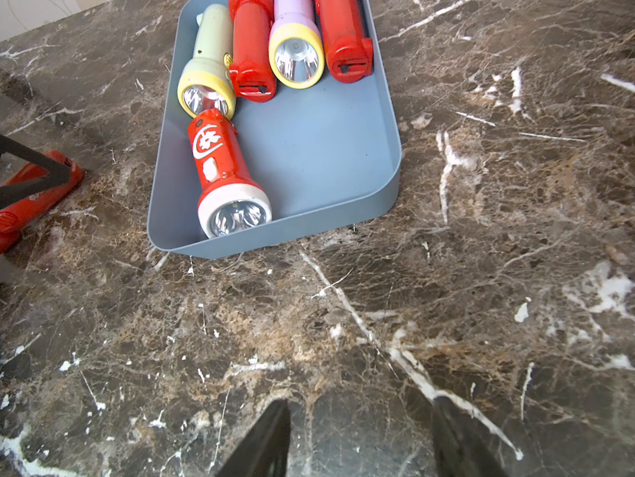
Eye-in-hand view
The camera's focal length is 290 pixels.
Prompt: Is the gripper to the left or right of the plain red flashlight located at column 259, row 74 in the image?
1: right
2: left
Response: 1

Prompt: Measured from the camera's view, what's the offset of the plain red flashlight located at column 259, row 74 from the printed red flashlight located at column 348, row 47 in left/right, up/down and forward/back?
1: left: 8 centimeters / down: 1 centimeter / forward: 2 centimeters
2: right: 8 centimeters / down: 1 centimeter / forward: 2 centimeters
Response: 1

